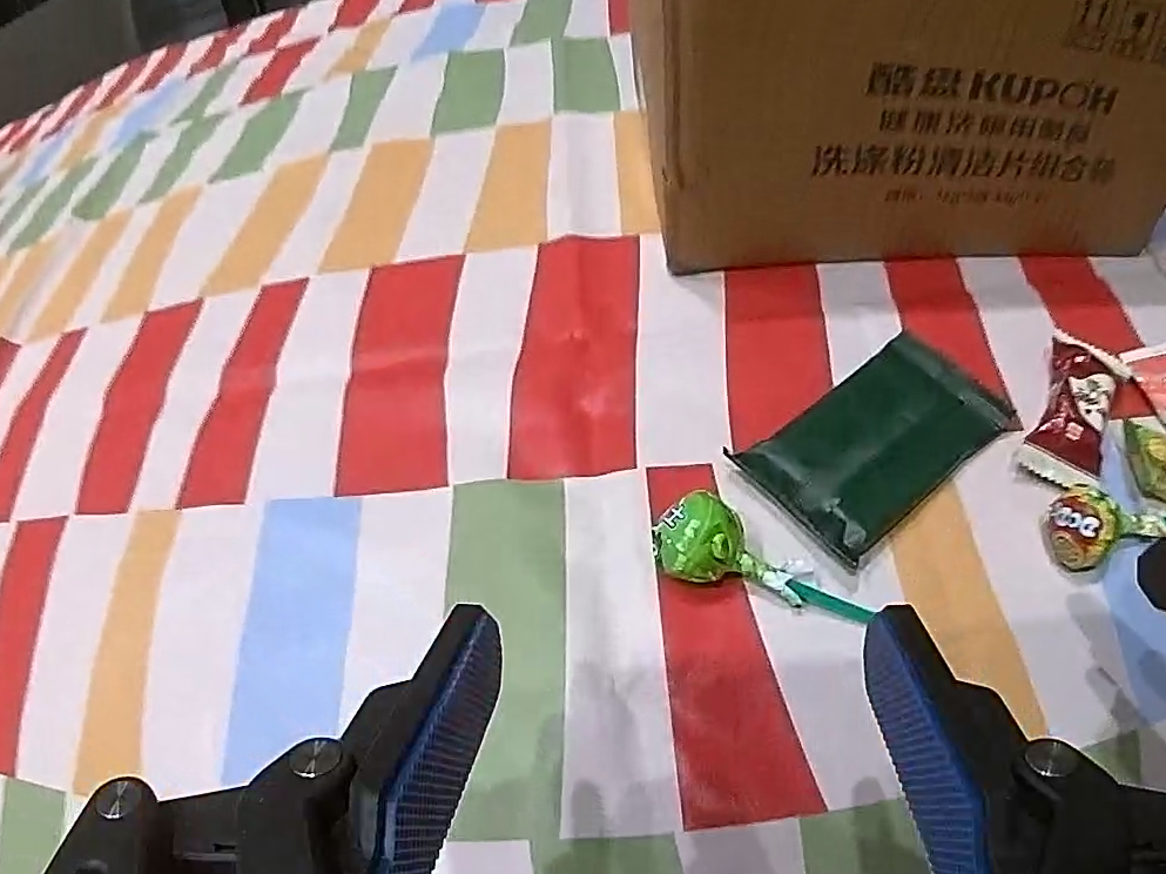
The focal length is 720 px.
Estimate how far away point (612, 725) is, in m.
0.177
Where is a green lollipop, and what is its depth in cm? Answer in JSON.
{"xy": [700, 533], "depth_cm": 18.5}
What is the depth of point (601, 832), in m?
0.160
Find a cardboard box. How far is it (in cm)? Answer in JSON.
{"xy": [896, 51], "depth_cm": 19.7}
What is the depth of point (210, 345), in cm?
26.1
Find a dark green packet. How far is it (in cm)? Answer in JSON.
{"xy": [863, 454], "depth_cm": 21.5}
